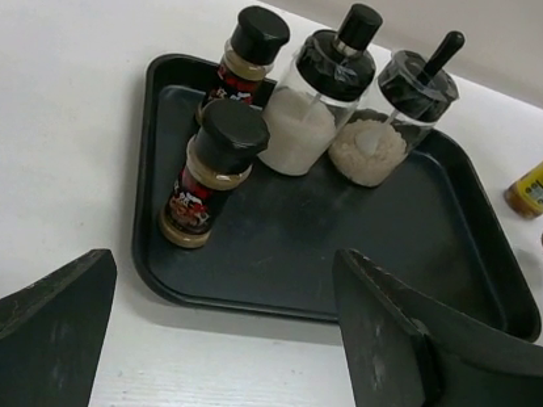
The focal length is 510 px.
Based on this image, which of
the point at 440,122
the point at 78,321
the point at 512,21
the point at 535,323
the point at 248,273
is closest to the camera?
the point at 78,321

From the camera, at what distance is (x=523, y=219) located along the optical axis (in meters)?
0.565

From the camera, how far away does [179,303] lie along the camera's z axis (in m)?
0.303

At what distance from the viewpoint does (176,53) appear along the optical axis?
0.481 m

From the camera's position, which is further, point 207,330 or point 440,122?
point 440,122

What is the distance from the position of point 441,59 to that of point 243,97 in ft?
0.510

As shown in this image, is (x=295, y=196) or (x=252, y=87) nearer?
(x=252, y=87)

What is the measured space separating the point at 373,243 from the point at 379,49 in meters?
0.339

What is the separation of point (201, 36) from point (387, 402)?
475 millimetres

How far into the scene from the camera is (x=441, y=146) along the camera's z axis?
553mm

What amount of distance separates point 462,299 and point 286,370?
0.625ft

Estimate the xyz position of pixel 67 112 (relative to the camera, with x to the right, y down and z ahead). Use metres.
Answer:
(-0.155, -0.069, 0.379)

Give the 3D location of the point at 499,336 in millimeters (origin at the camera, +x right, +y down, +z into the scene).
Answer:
(37, 22, 85)

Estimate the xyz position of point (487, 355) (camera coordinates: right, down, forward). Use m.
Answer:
(0.030, 0.021, 0.074)

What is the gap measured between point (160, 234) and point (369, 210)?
198mm

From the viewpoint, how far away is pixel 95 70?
1.375 ft

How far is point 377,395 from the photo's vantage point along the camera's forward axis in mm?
105

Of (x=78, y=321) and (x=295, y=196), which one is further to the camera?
(x=295, y=196)

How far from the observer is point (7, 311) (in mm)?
93

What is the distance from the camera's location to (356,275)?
12.3 centimetres

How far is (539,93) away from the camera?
80.1 cm

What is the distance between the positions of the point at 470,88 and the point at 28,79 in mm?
573

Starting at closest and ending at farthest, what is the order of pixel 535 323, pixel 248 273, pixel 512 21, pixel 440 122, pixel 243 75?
pixel 248 273
pixel 243 75
pixel 535 323
pixel 440 122
pixel 512 21
